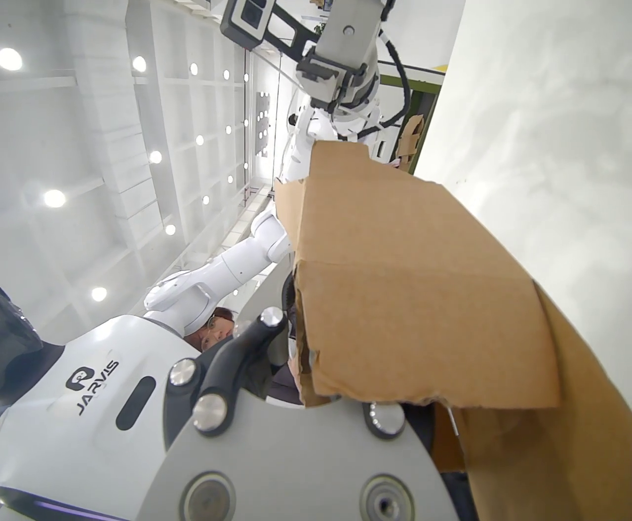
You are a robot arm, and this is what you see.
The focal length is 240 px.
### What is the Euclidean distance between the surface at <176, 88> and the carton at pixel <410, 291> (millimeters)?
6089mm

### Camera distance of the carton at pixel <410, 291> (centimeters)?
6.8cm

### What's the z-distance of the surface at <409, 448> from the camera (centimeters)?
4.8cm

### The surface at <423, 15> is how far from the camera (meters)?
2.058m

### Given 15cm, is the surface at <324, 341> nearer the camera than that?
yep

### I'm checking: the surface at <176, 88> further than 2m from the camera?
yep

